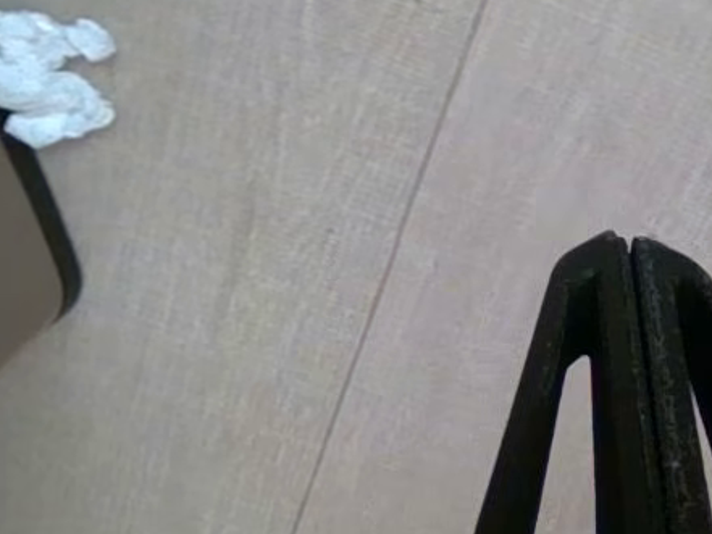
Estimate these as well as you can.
the spot at pixel column 168, row 299 depth estimate - 0.481 meters
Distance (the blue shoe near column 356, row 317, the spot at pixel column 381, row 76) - Not in frame
